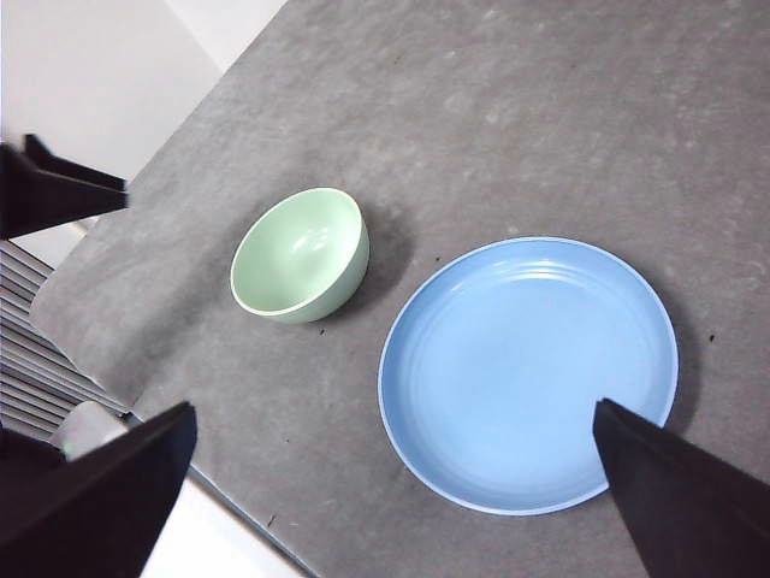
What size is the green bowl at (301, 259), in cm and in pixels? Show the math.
Real size ≈ 13.2 cm
Opposite edges: (252, 311), (356, 206)
Apparent size = √((356 - 252)² + (311 - 206)²) = 148 px
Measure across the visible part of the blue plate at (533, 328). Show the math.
Real size ≈ 19.4 cm
Opposite edges: (428, 484), (623, 261)
Apparent size = √((623 - 428)² + (484 - 261)²) = 296 px
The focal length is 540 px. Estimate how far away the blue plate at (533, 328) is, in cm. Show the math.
Depth = focal length × real size / apparent size = 540 × 19.4 / 296 = 35.4 cm
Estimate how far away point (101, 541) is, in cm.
9.0
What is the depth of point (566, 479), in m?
0.323
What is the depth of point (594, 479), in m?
0.311
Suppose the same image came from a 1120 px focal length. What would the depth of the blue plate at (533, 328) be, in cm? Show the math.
Depth = focal length × real size / apparent size = 1120 × 19.4 / 296 = 73.4 cm
